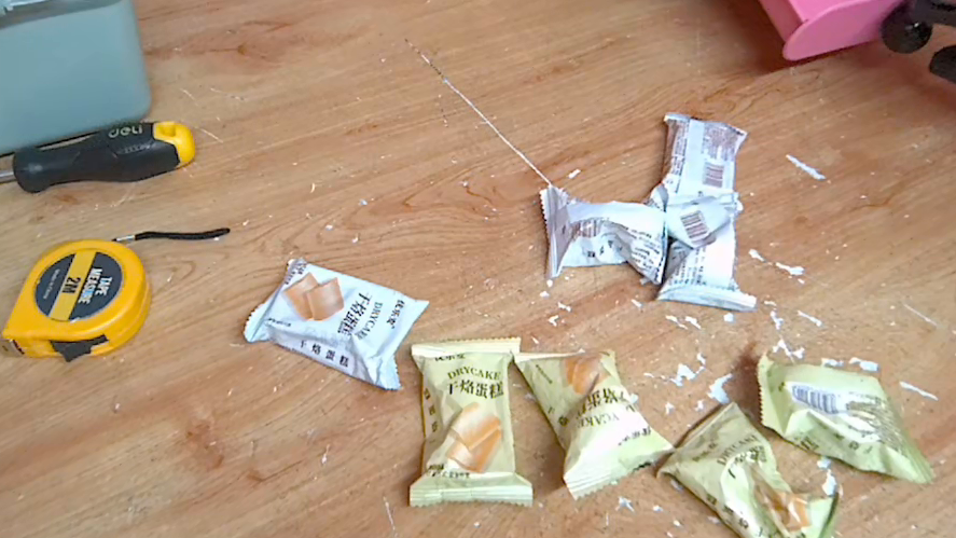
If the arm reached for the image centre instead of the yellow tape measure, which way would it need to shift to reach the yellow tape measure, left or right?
Left

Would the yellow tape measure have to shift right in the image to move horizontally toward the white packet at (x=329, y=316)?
Yes

